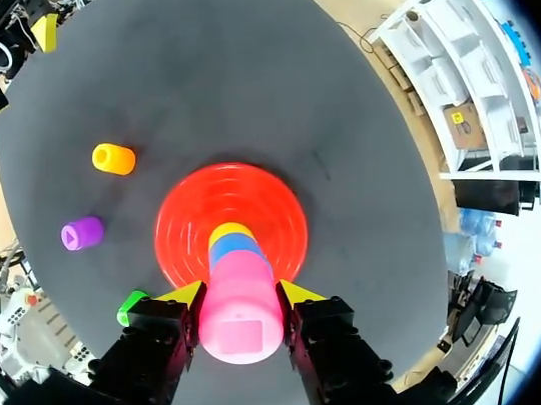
### how far apart the pink cylinder @ 239,314 and pixel 258,284
Give it in centimeters.
My estimate is 1.9 centimeters.

### Using depth, how far is pixel 203,340 from pixel 93,224 (centimeters)?
About 21.8 centimeters.

### Depth of pixel 416,307 minus depth of the pink cylinder @ 239,314 (centimeters)?
That's about 22.2 centimeters.

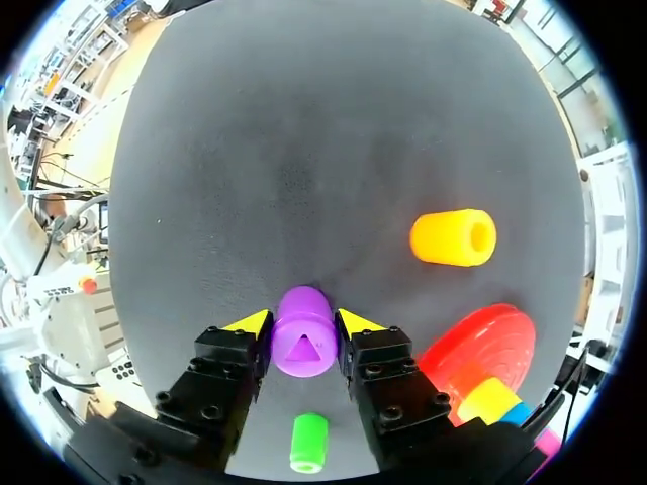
### how far apart pixel 416,198 and the smooth purple cylinder @ 303,347
Give it in centimeters.
My estimate is 11.0 centimeters.

### Using depth, how far is pixel 381,176 from pixel 176,168 (centimeters)?
About 15.4 centimeters.

